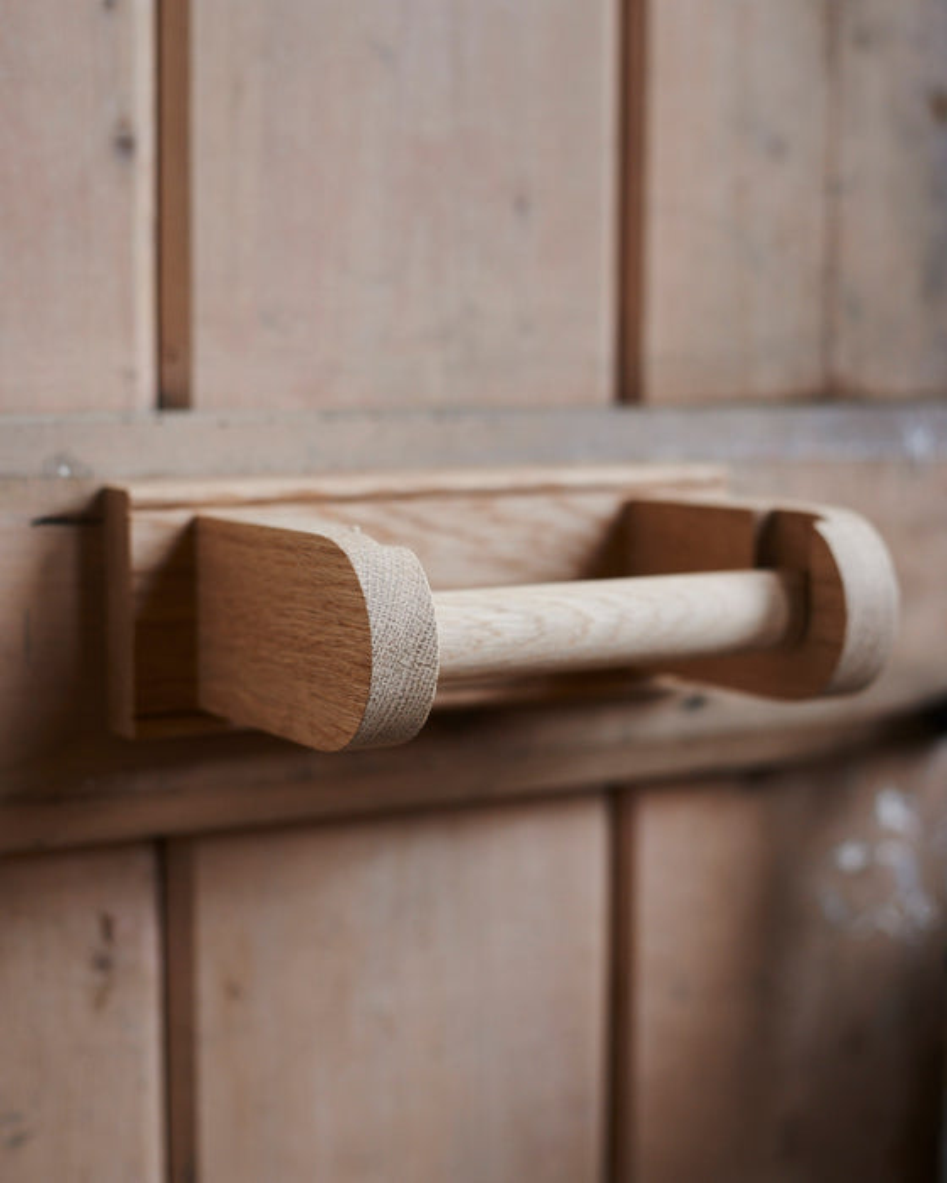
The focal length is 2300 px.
(1) What size is the wooden mounting plate near (389, 511) along its longest edge?
Solution: Estimated 17.4 cm.
(2) Looking at this picture, how long is the wall-mounted holder near (470, 597)?
Solution: It's 20.8 cm long.
(3) How far off is the wall-mounted holder near (470, 597) from whoever took this picture?
Solution: It's 58.1 cm away.
